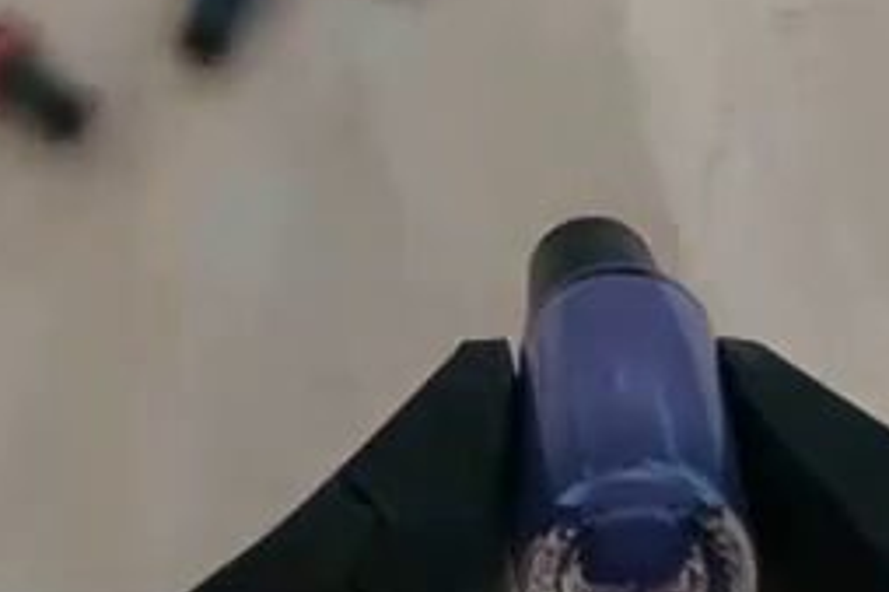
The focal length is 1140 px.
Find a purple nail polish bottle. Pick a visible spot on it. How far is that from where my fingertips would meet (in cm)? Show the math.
Where the fingertips would meet: at (599, 382), depth ≈ 10.9 cm
Purple nail polish bottle: at (614, 404), depth ≈ 8.6 cm
Forward = object depth − fingertip depth = 8.6 − 10.9 = -2.3 cm
Right of the fingertips ≈ -0.1 cm
Down from the fingertips ≈ -0.2 cm
Total distance = √(forward² + right² + down²) = √((-2.3)² + (-0.1)² + (-0.2)²) = 2.3 cm
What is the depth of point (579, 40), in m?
0.327
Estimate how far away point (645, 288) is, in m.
0.101
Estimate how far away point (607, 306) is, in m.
0.098
